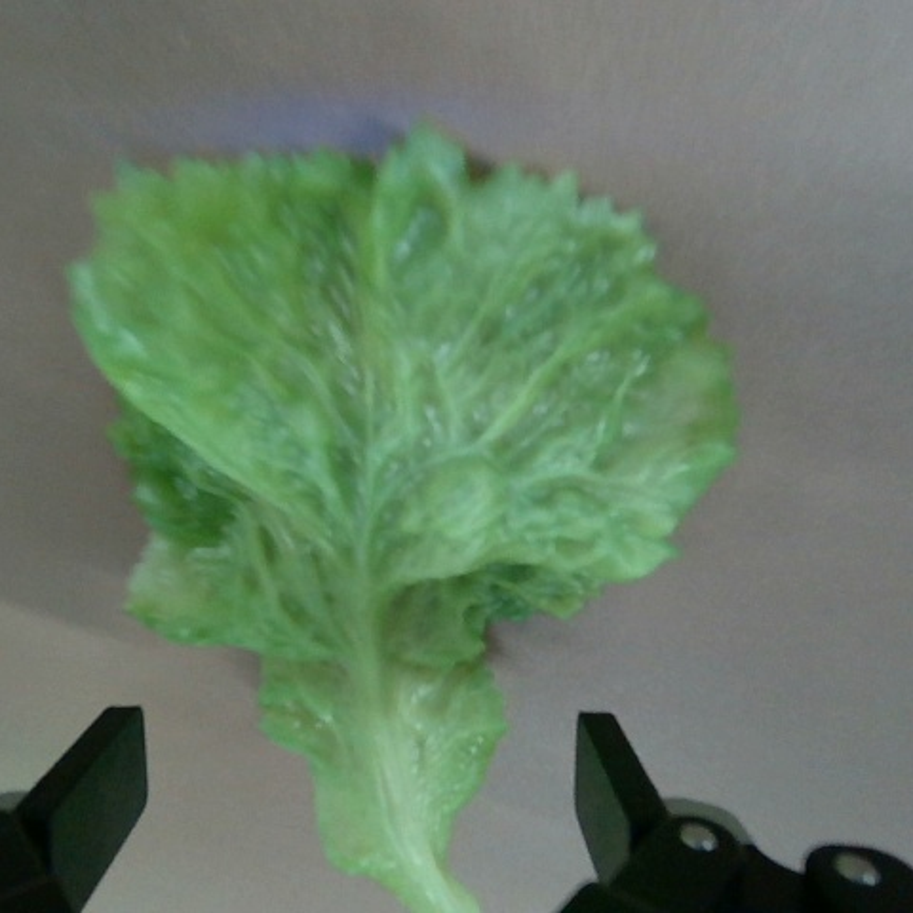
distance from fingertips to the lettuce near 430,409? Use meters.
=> Around 0.078 m.
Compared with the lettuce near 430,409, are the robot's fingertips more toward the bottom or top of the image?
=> Bottom.
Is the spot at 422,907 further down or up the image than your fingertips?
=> Down.
